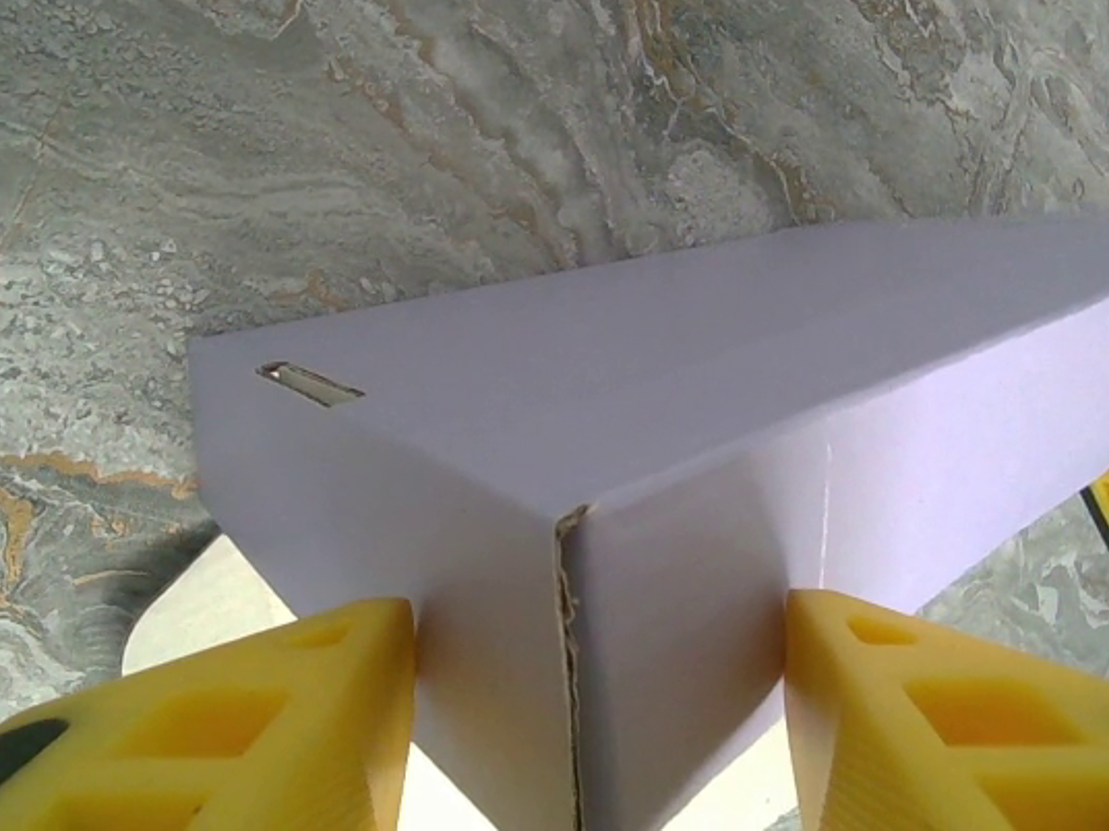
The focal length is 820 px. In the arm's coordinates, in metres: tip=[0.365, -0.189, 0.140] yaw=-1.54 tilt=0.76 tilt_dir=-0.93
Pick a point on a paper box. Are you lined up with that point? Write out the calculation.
Paper box: at (596, 464)
Spot straight below the gripper: (592, 641)
Gap right in the picture ≈ -0.008 m
Gap up in the picture ≈ 0.023 m
Picture right, in the arm's axes = (cos(yaw), sin(yaw)) = (cos(-1.54), sin(-1.54)) = (0.031, -1.000)
Picture up, in the arm's axes = (-sin(yaw), cos(yaw)) = (1.000, 0.031)
Move = gap right * picture right + gap up * picture up = -0.008 * (0.031, -1.000) + 0.023 * (1.000, 0.031) = (0.023, 0.009) m
New position = tip + move = (0.365, -0.189) + (0.023, 0.009) = (0.388, -0.180) m
Length of the move = sqrt(0.023^2 + 0.009^2) = 0.025 m
Lined up (within 0.02 m)? 0.025 >= 0.02, so no
